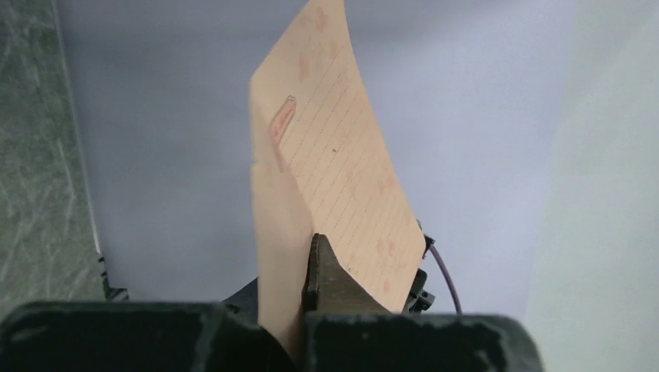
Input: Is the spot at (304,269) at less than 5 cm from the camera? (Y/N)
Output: N.
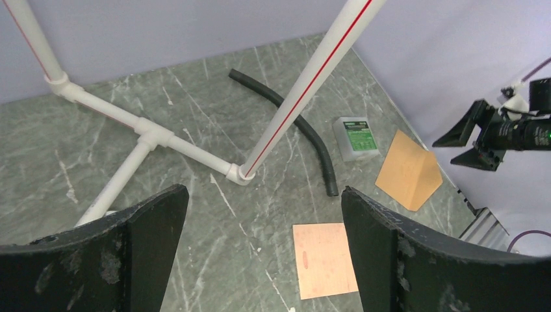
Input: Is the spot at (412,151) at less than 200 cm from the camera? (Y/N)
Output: Y.
